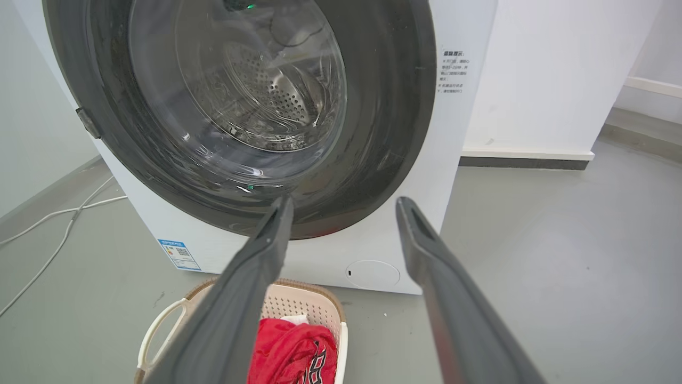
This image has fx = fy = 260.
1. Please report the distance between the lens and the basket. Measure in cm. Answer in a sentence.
The basket sits about 49.9 cm away.
